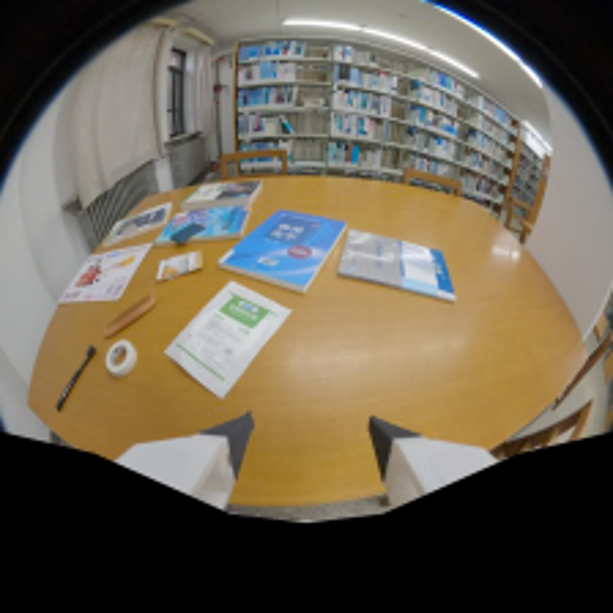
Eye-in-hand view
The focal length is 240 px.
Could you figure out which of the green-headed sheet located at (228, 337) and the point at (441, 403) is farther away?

The green-headed sheet located at (228, 337)

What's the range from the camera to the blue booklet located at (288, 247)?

48.2 centimetres

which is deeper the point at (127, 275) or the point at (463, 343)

The point at (127, 275)

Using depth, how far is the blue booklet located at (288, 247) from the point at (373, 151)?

247.3 centimetres

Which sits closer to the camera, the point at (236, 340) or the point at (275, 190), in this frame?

The point at (236, 340)

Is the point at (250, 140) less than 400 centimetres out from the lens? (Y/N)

Y

